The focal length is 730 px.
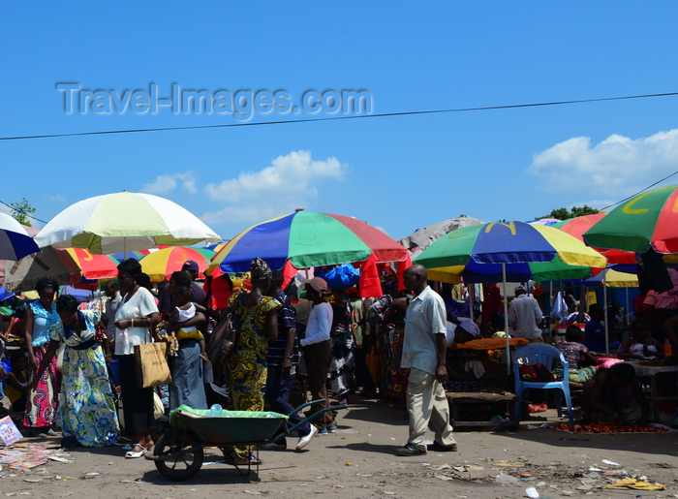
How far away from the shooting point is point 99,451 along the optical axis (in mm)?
7617

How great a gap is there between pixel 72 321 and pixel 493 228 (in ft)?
18.2

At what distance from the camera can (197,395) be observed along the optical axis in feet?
25.3

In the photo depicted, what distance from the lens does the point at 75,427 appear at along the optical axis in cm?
775

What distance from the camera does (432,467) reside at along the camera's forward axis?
6.76 metres

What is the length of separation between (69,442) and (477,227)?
5.91 meters

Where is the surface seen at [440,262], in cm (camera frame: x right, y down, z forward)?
(135, 17, 973)

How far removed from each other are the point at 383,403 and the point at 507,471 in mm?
5211

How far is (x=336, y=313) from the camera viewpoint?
9.32m

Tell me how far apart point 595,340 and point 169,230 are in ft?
31.3

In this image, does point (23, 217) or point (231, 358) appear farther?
point (23, 217)

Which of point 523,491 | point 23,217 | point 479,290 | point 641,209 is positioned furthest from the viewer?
point 23,217

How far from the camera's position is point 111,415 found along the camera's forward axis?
7855 millimetres

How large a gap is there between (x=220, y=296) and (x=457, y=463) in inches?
208

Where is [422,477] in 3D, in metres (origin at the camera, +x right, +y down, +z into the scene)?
(0.73, 1.99, 6.38)

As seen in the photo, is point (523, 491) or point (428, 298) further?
point (428, 298)

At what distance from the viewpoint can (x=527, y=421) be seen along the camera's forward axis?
31.9ft

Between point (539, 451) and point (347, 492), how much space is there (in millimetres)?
2647

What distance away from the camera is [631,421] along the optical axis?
357 inches

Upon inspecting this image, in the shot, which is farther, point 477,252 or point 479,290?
point 479,290

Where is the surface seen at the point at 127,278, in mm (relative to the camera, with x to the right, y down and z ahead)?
(-2148, 295, 7395)

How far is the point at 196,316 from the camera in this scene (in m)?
7.73

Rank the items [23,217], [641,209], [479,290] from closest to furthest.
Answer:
[641,209] < [479,290] < [23,217]
